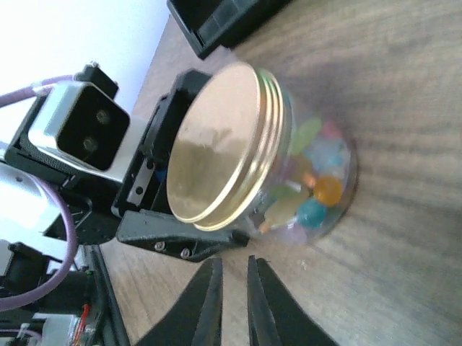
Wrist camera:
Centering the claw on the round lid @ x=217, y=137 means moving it 1 centimeter left and 3 centimeters up.
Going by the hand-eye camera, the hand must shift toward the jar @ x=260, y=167 up.
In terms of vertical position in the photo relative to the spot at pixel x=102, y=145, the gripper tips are further down.
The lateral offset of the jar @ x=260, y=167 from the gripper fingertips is 1 centimeter right.
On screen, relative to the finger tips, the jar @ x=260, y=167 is higher.
